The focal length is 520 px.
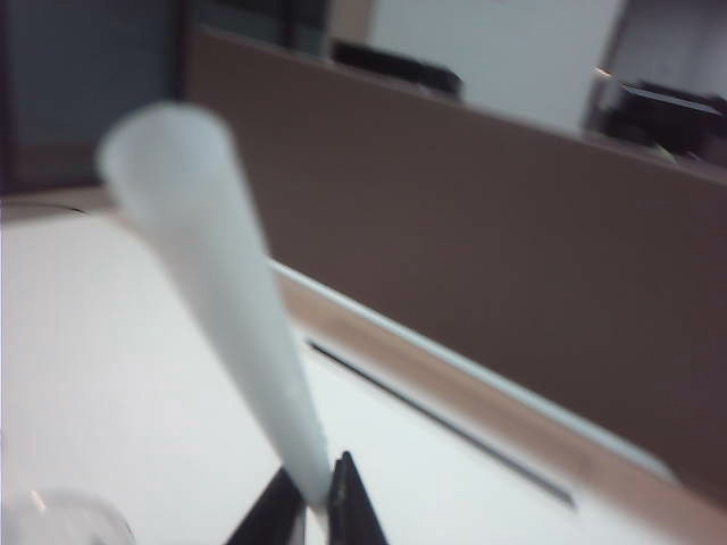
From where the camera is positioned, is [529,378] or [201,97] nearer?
[529,378]

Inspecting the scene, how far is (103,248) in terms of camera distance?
0.852 meters

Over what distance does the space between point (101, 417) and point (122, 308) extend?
0.713 ft

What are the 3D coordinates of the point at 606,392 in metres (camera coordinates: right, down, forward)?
(0.287, 0.148, 0.632)

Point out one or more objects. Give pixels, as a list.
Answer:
- straw (244,342)

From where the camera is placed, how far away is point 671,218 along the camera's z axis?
541 millimetres

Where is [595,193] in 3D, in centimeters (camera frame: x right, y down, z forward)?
(25.0, -8.6, 57.5)

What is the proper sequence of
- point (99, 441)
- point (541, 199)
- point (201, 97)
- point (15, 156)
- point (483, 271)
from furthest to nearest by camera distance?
point (15, 156), point (201, 97), point (483, 271), point (541, 199), point (99, 441)

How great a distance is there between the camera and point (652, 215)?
1.804 ft

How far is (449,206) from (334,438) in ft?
1.061

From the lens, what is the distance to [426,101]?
25.68 inches

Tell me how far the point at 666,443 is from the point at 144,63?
2.924 metres

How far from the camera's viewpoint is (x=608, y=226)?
1.893 ft

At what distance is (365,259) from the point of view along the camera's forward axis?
2.550 ft

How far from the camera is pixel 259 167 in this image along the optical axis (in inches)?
32.96

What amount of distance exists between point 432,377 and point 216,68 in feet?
1.916

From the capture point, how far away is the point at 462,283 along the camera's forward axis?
0.698 metres
